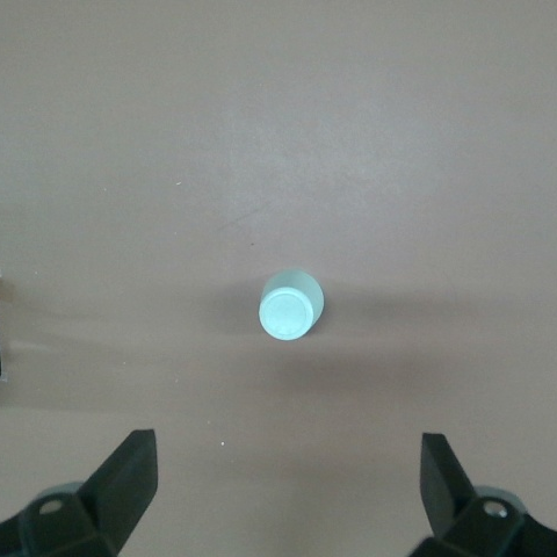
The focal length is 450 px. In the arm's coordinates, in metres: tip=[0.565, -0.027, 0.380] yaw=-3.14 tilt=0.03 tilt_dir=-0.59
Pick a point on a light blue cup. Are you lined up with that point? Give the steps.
Light blue cup: pixel (290, 308)
Going straight down, the gripper lands at: (318, 305)
Gap right in the image ≈ -0.027 m
Gap up in the image ≈ 0.002 m
Image right, in the arm's axes = (cos(yaw), sin(yaw)) = (cos(-3.14), sin(-3.14)) = (-1.000, -0.002)
Image up, in the arm's axes = (-sin(yaw), cos(yaw)) = (0.002, -1.000)
Move = gap right × image right + gap up × image up = -0.027 × (-1.000, -0.002) + 0.002 × (0.002, -1.000) = (0.027, -0.002) m
Goal = tip + move = (0.565, -0.027) + (0.027, -0.002) = (0.592, -0.029) m
Length of the move = √(0.027² + (-0.002)²) = 0.027 m
Lined up (within 0.02 m)? 0.027 ≥ 0.02, so no
